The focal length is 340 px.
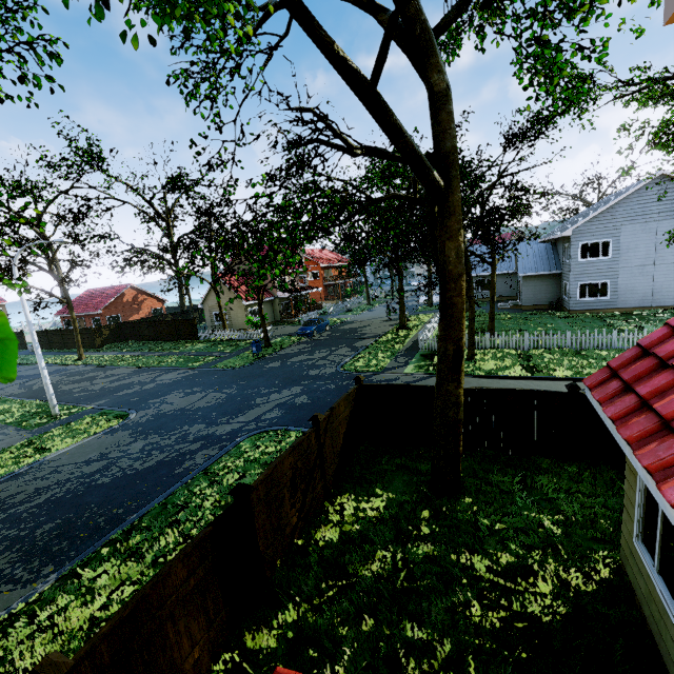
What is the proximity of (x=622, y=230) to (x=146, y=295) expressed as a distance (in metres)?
57.2

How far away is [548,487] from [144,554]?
30.2 ft

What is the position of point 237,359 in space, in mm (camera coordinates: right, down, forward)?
(-7466, 1699, 25281)

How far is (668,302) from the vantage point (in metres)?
24.1

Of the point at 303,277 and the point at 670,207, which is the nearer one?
the point at 670,207

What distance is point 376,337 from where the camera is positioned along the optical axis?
91.9 ft

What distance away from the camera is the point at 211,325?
36.5 m

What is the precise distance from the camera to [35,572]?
7438 mm

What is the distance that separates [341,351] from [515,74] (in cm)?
1806

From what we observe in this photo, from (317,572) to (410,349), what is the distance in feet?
57.4

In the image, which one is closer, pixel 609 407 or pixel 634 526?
pixel 609 407

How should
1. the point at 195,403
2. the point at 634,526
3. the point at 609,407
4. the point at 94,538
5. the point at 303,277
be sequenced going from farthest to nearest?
the point at 303,277, the point at 195,403, the point at 94,538, the point at 634,526, the point at 609,407

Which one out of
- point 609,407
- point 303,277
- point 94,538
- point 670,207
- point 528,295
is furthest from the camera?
point 303,277

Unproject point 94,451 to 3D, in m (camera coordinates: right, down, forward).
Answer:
(-9.34, 4.39, 12.96)

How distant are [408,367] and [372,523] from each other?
12340 millimetres

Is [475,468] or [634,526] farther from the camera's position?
[475,468]

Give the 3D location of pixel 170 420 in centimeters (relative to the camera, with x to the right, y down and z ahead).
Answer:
(-749, 376, 1512)

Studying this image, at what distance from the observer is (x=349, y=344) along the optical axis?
26266mm

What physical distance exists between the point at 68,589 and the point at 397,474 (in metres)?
7.59

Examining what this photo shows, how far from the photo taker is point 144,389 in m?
20.5

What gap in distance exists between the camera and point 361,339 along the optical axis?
27688 mm

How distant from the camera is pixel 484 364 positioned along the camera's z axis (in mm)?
17156

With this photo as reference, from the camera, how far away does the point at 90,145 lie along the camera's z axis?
108 ft
